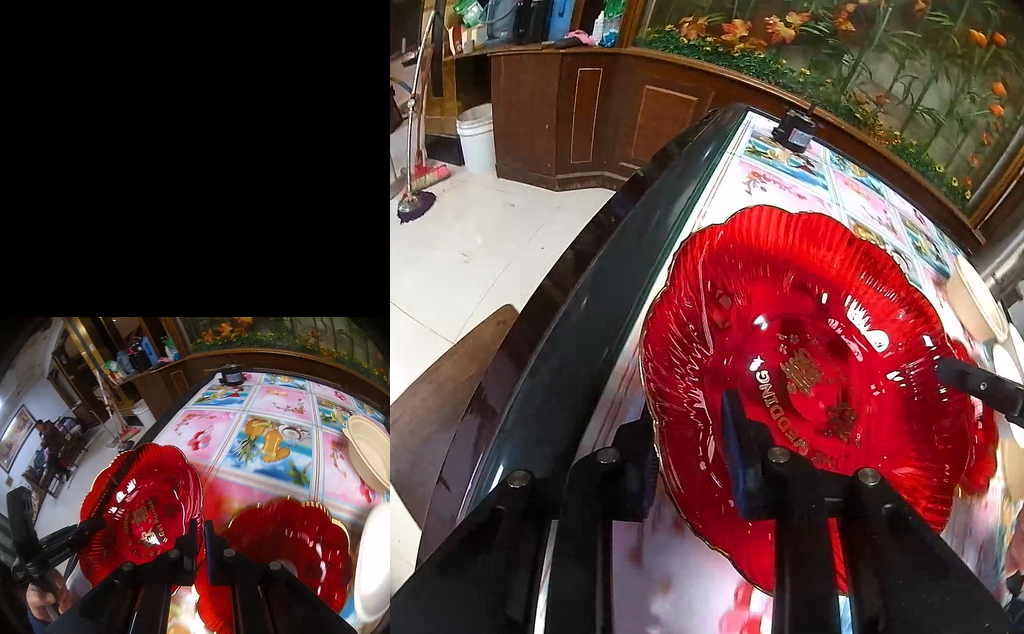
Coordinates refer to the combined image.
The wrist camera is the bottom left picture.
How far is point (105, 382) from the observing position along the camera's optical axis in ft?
4.385

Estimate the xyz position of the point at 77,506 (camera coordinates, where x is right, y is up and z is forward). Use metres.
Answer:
(-1.655, -0.289, 1.526)

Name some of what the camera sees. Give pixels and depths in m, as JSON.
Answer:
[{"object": "red scalloped plate", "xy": [141, 502], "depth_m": 0.203}, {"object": "tablecloth", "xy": [275, 444], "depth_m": 0.197}]

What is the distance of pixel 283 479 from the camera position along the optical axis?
0.166m

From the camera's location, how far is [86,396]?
2.163 metres

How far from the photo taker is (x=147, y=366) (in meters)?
1.048

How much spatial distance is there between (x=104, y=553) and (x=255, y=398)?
398 mm

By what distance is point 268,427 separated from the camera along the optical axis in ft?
0.715

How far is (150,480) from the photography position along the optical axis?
0.214m

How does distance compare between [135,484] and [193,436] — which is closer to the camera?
[135,484]

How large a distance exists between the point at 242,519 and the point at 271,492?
0.058 m

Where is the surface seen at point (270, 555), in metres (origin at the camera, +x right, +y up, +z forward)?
(0.071, -0.070, 0.125)

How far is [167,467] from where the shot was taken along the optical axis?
0.645 ft

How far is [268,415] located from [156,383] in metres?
1.284

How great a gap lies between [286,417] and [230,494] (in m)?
0.184

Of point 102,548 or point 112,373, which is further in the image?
point 112,373

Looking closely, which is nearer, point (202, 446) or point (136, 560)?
point (136, 560)

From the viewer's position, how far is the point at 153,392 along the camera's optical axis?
1.215 meters
